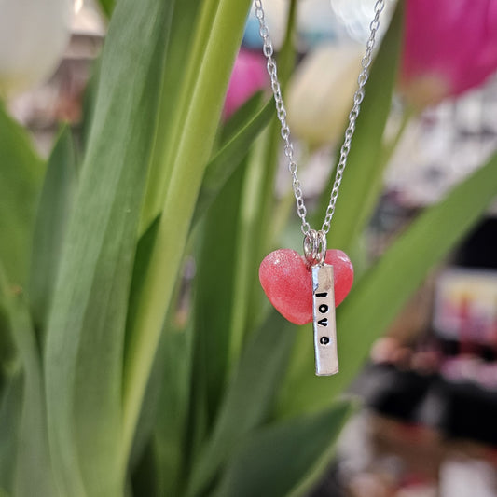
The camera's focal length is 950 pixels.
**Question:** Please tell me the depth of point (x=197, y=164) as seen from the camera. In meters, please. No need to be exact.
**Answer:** Around 0.21 meters.

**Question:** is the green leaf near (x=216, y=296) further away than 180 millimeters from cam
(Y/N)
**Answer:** Y

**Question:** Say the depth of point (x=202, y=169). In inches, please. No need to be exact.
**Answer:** 8 inches, roughly.

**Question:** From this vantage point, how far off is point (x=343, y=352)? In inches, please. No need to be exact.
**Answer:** Approximately 11 inches.

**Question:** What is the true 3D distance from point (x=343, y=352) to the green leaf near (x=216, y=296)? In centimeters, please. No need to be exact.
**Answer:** Just about 4 centimeters.

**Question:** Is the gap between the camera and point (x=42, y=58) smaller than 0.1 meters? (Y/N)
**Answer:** N

